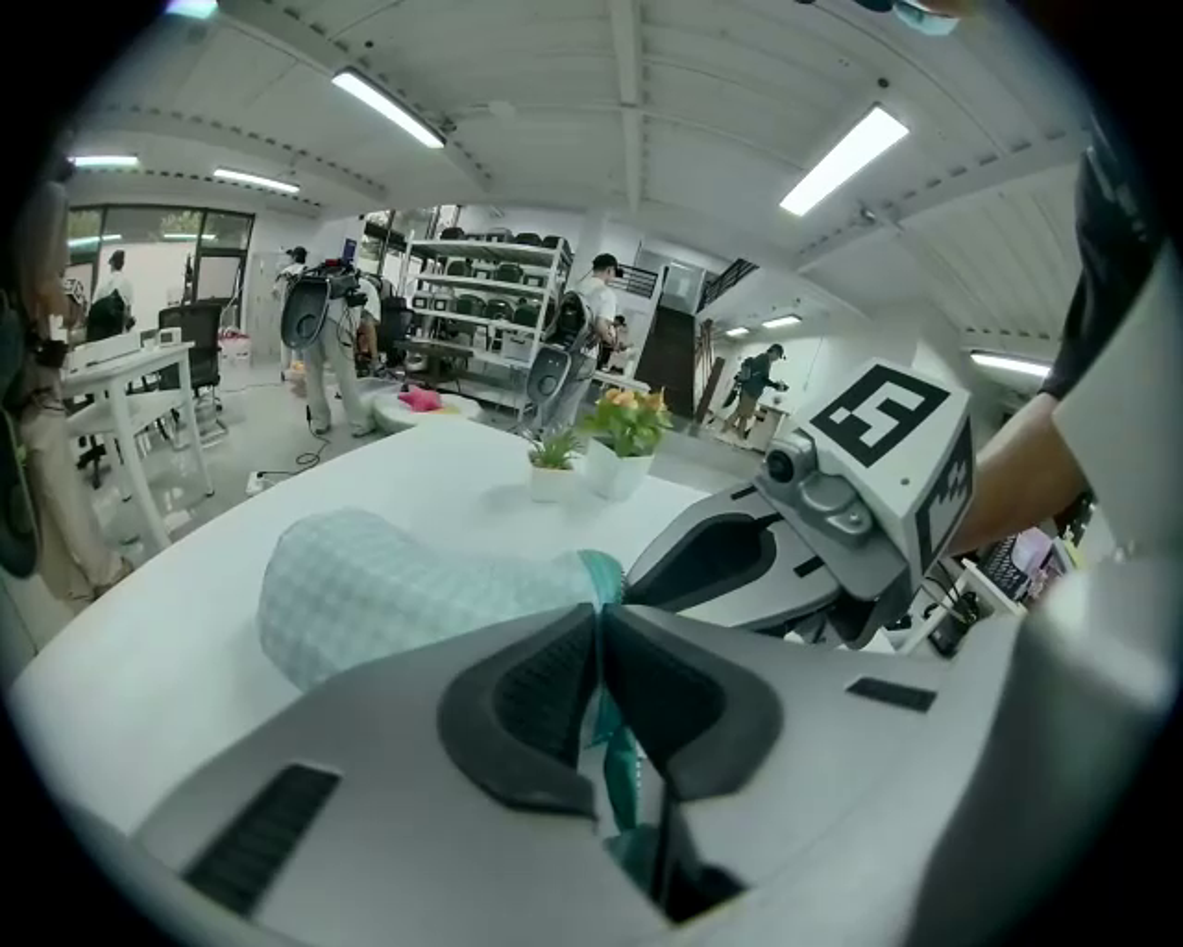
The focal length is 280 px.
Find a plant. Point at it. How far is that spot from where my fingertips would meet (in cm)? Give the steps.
Where the fingertips would meet: pixel (613, 601), depth ~ 11.0 cm
Plant: pixel (631, 422), depth ~ 33.2 cm
Forward = object depth - fingertip depth = 33.2 - 11.0 = 22.2 cm
Right of the fingertips ~ 3.6 cm
Down from the fingertips ~ -11.4 cm
Total distance = sqrt(forward**2 + right**2 + down**2) = sqrt(22.2**2 + 3.6**2 + (-11.4)**2) = 25.2 cm
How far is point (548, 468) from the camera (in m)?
0.302
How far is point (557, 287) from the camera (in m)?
2.720
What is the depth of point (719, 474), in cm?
328.3
